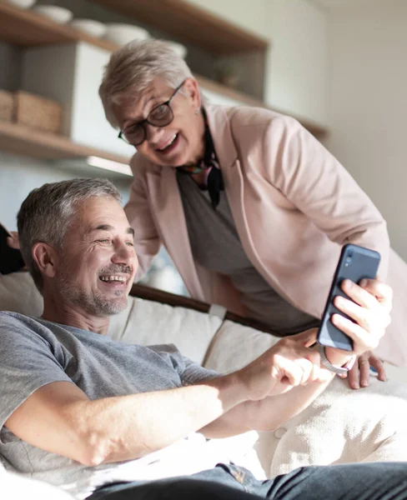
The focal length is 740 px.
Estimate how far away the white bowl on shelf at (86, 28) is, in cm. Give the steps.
Edge pixels: (71, 21), (106, 32)
Physical span ~ 16.9 cm
Apparent span = sqrt((106 - 71)**2 + (32 - 21)**2) = 37 px
Depth = focal length * physical span / apparent span = 740 * 16.9 / 37 = 338.0 cm
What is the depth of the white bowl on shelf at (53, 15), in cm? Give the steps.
Edge pixels: (34, 7), (72, 18)
Physical span ~ 17.9 cm
Apparent span = sqrt((72 - 34)**2 + (18 - 7)**2) = 40 px
Depth = focal length * physical span / apparent span = 740 * 17.9 / 40 = 331.1 cm
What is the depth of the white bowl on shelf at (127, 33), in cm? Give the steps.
Edge pixels: (105, 32), (149, 36)
Physical span ~ 21.0 cm
Apparent span = sqrt((149 - 105)**2 + (36 - 32)**2) = 44 px
Depth = focal length * physical span / apparent span = 740 * 21.0 / 44 = 353.2 cm
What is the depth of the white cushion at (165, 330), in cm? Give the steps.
Edge pixels: (111, 318), (208, 346)
Physical span ~ 27.9 cm
Apparent span = sqrt((208 - 111)**2 + (346 - 318)**2) = 101 px
Depth = focal length * physical span / apparent span = 740 * 27.9 / 101 = 204.4 cm
